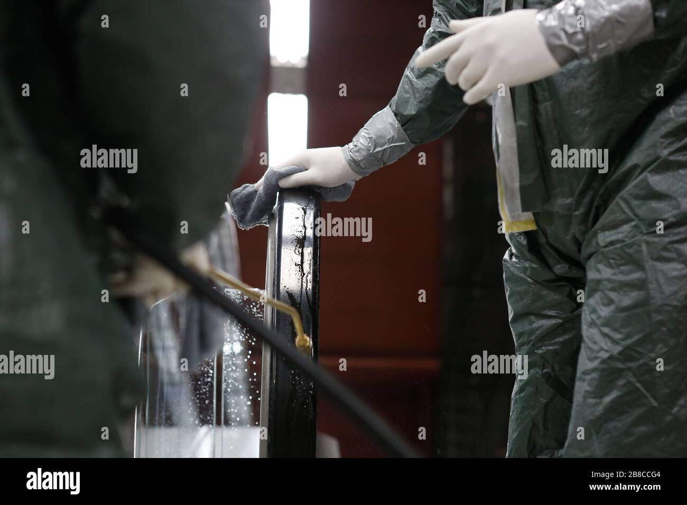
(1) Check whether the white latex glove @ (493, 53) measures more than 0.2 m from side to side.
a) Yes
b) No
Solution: b
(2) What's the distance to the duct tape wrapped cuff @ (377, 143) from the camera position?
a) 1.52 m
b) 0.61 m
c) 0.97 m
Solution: a
